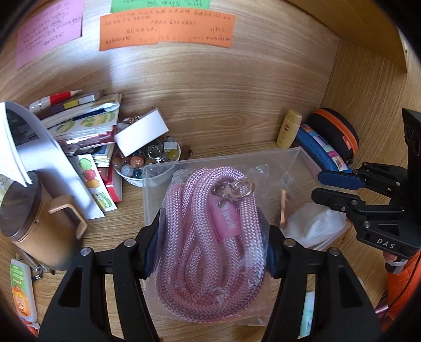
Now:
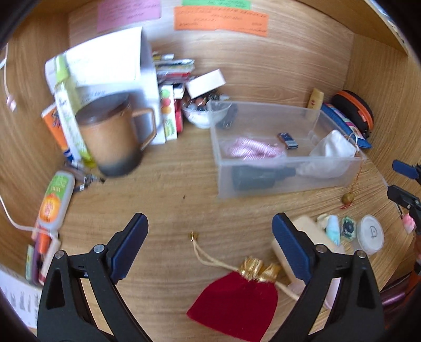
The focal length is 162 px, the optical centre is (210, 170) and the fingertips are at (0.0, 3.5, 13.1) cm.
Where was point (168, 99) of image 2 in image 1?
[90, 171]
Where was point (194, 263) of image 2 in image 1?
out of view
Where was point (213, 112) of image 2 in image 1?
[152, 178]
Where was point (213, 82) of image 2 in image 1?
[150, 132]
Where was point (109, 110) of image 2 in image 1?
[22, 222]
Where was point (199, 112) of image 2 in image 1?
[136, 179]
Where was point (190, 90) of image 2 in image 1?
[120, 147]
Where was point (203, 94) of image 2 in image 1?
[139, 150]
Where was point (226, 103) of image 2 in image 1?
[168, 164]
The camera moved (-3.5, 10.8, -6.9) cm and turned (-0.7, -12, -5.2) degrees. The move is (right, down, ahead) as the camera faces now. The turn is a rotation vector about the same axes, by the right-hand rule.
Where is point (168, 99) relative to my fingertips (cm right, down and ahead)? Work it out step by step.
Match in image 1: (90, 171)
Lens distortion: too large to triangulate
Estimated depth ≈ 25.0 cm
Right of the camera ≈ -7.2 cm
Down from the camera ≈ -12.0 cm
Offset = (right, down, depth) - fingertips = (-7.2, -12.0, 25.0) - (0.0, 3.5, 13.1) = (-7.2, -15.5, 11.9) cm
Would closing now pinch that exact spot? no
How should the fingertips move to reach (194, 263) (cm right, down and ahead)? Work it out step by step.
Match in image 1: out of view, so can't triangulate
Estimated depth ≈ 15.4 cm
Right of the camera ≈ -1.8 cm
Down from the camera ≈ 10.2 cm
Offset = (right, down, depth) - fingertips = (-1.8, 10.2, 15.4) - (0.0, 3.5, 13.1) = (-1.8, 6.7, 2.3) cm
Would closing now pinch that exact spot? no
